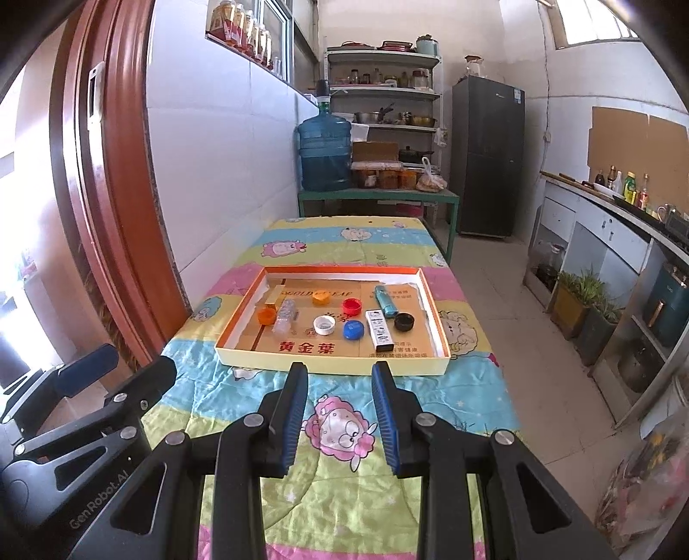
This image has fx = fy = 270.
Query: From where this photo was taken, how far away is pixel <498, 258>, in feet? A rough figure will do. Format: JSON
Result: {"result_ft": 6}
Query: If you measured from the camera, would pixel <542, 246> or pixel <479, 181> be closer? Format: JSON
Result: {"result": "pixel <542, 246>"}
Query: From the camera's point of view, is pixel <366, 207> or pixel <349, 123> farther away? Format: JSON
Result: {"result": "pixel <366, 207>"}
Query: Along the viewing direction, how far away is pixel <316, 108>, in feet? A rough figure will do. Format: JSON
Result: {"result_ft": 5}
Query: In the actual world, pixel <479, 181> is how far from pixel <542, 246>, in feet? A rough figure will do. Format: JSON
Result: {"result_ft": 3}
